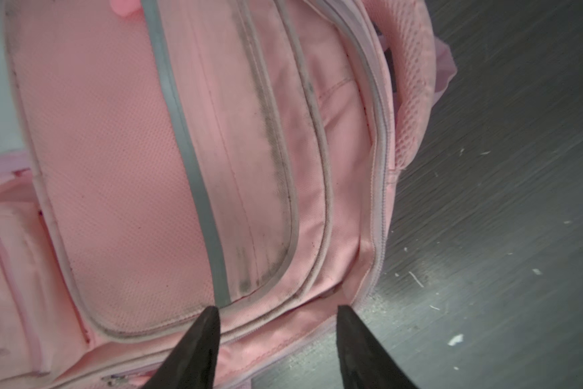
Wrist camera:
Left or right: which way must the jaws travel to line up with the bag seen at (221, 136)?
=> Left
Along the direction of approach, how far does the bag seen at (221, 136) lie ahead of the tips?
=> ~6.8 cm
